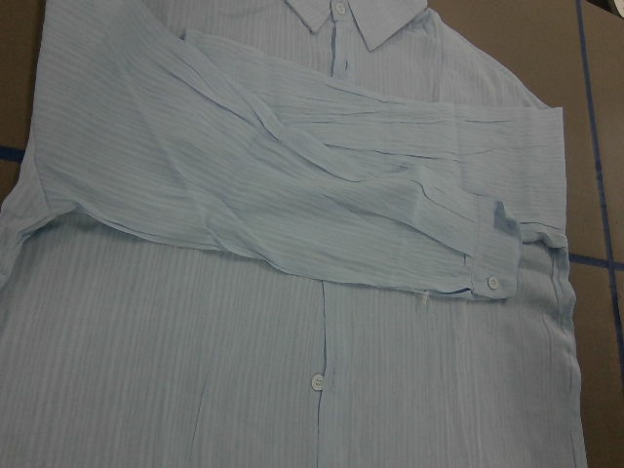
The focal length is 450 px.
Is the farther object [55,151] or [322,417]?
[322,417]

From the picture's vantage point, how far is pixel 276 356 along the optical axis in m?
0.36

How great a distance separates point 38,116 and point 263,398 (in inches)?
10.52

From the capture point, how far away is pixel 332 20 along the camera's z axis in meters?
0.46

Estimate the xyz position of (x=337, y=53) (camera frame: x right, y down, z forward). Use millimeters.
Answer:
(25, -183, 451)

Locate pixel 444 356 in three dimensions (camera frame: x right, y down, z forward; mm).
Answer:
(122, 111, 420)

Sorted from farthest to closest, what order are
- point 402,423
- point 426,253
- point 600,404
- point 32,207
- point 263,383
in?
point 600,404
point 426,253
point 402,423
point 263,383
point 32,207

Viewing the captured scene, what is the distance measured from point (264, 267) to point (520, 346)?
0.28 metres

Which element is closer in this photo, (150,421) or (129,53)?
(150,421)

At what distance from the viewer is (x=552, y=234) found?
1.622ft

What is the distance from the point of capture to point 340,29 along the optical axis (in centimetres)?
46.1

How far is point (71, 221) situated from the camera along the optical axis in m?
0.33

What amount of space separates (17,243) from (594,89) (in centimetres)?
69.4

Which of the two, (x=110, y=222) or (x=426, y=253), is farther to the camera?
(x=426, y=253)

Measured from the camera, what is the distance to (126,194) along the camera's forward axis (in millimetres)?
340

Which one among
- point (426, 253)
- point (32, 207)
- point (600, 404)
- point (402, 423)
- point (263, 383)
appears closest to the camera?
point (32, 207)

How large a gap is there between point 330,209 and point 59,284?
21.8cm

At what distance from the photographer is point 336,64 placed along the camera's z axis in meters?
0.45

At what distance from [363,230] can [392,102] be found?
0.15 meters

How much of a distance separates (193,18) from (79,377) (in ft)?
1.01

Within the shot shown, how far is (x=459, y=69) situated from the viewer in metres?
0.52

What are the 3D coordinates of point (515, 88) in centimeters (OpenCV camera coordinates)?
(24.5, -18.0, 54.8)

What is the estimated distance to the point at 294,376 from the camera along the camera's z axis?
1.179ft
